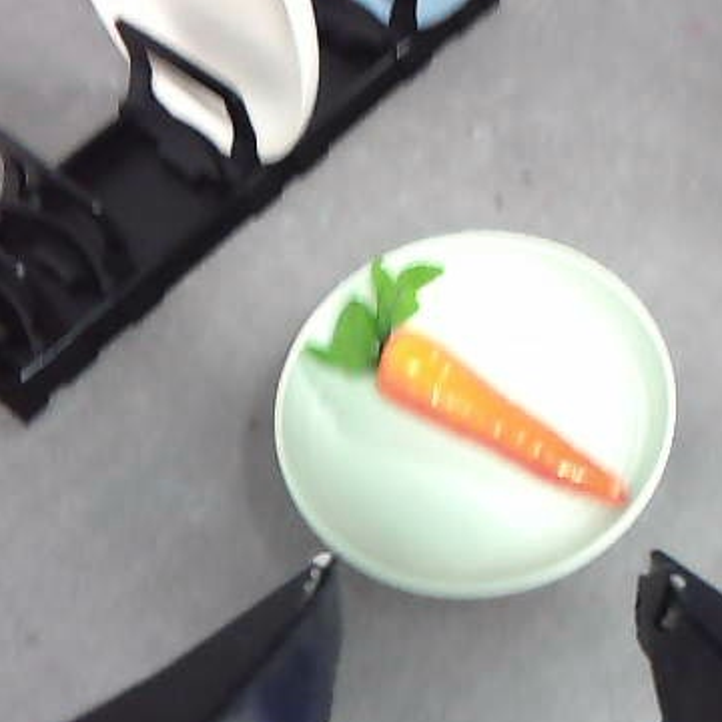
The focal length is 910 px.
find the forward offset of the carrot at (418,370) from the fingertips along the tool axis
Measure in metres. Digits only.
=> 0.326
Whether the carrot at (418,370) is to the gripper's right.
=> nope
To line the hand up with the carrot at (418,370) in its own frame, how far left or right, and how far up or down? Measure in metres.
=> left by 0.038, down by 0.076
